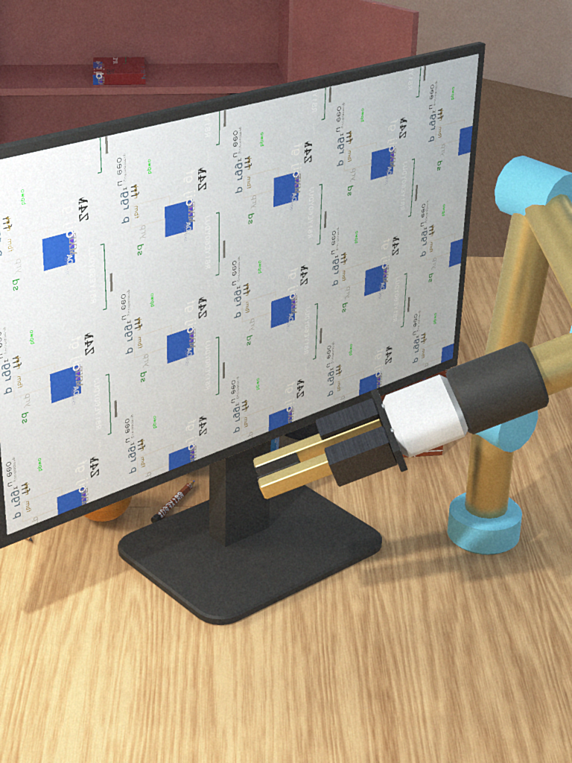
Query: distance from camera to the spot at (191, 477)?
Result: 1.52 m from the camera.
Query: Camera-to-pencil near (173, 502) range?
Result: 1.47 m or so.
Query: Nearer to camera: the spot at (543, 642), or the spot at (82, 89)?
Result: The spot at (543, 642) is closer.
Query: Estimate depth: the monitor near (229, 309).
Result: 1.26 m.
